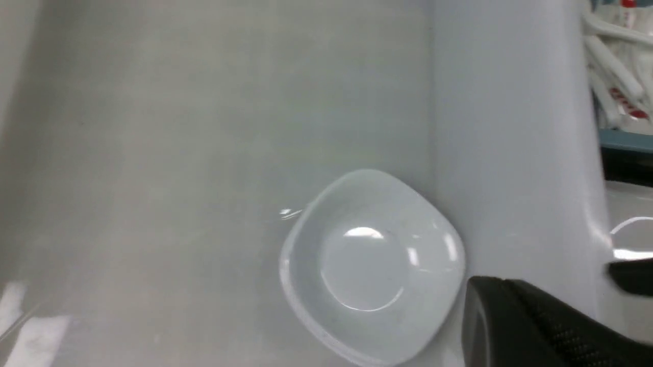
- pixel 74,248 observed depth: 314 mm
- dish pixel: 372,265
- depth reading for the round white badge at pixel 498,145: not in frame
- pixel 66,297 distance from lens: 304 mm
